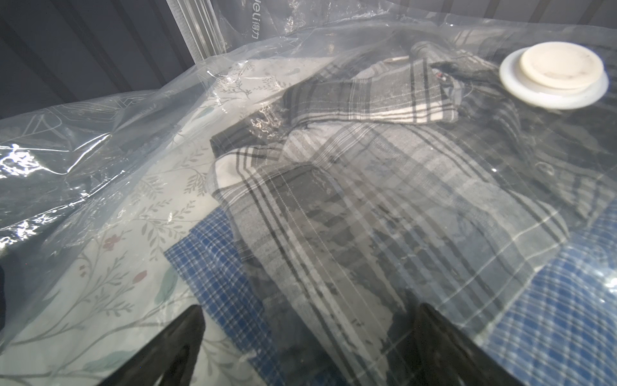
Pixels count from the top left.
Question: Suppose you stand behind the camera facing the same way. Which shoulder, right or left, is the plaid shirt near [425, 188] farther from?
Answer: left

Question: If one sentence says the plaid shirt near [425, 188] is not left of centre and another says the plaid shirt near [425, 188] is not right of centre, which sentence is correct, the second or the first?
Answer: the first

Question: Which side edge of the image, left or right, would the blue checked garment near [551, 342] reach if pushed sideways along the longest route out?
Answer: left

